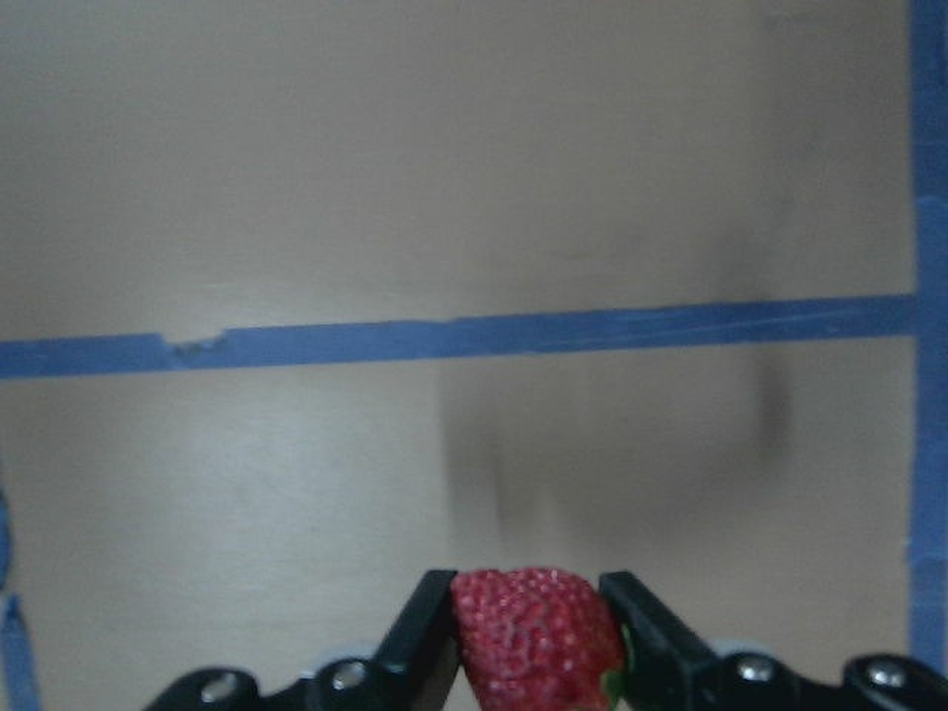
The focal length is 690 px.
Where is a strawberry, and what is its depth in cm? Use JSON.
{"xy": [538, 633], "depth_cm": 12.4}
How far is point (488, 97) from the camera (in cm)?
16.2
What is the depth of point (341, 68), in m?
0.163
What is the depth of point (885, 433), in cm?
16.8
